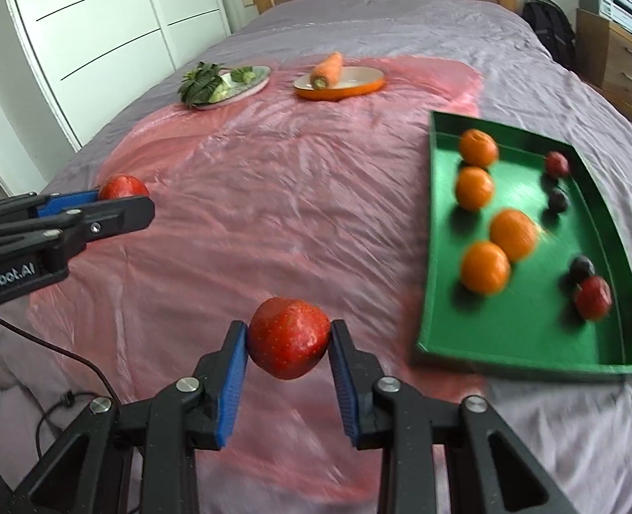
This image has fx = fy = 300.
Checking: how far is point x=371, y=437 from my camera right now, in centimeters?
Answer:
6.3 centimeters
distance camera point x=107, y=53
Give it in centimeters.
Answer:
78.6 centimeters
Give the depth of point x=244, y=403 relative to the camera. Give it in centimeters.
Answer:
17.4 centimeters
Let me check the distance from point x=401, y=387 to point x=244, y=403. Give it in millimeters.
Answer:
135 millimeters
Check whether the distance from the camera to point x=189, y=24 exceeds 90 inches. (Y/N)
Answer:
N
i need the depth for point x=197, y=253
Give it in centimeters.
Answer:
26.2 centimeters
